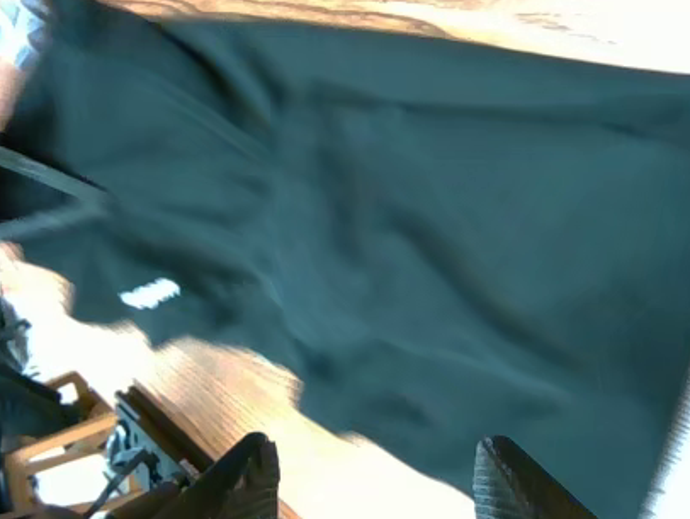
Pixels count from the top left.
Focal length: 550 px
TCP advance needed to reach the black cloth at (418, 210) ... 18.7 cm
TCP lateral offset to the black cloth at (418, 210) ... Right: 2.1 cm
